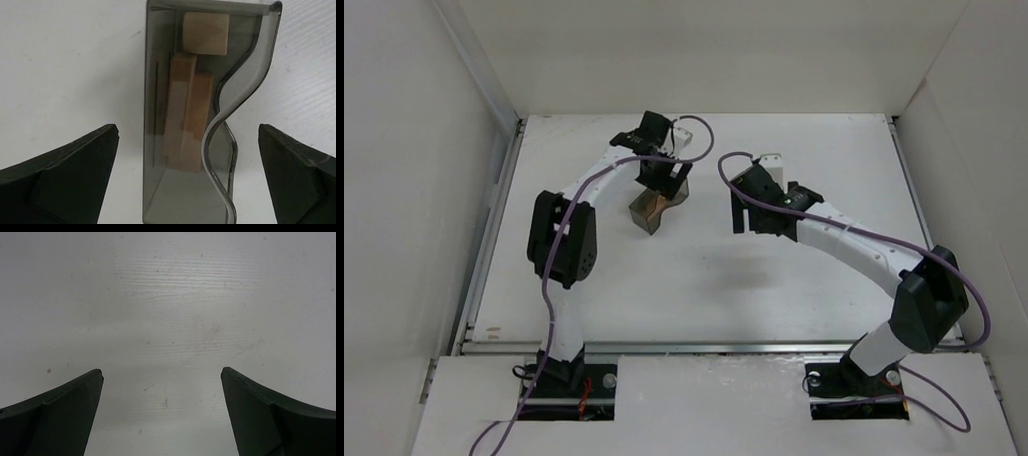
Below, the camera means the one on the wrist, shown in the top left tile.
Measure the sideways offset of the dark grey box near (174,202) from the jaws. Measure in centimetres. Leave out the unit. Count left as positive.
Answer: 1.6
